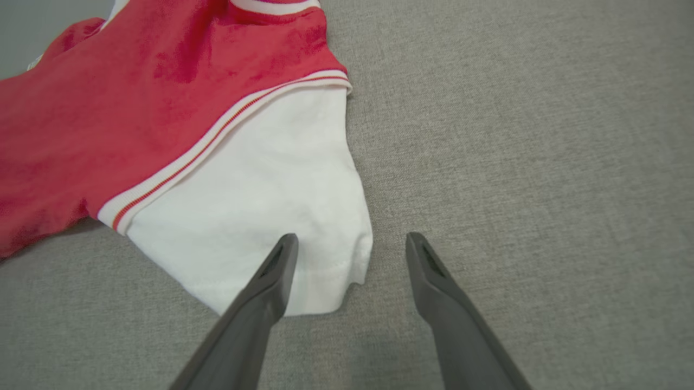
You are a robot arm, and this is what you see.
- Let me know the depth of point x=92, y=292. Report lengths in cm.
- 13.4 centimetres
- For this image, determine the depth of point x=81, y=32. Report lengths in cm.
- 23.1 centimetres
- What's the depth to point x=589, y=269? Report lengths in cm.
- 9.5 centimetres
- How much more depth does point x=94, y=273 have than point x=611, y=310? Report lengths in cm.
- 5.0 centimetres
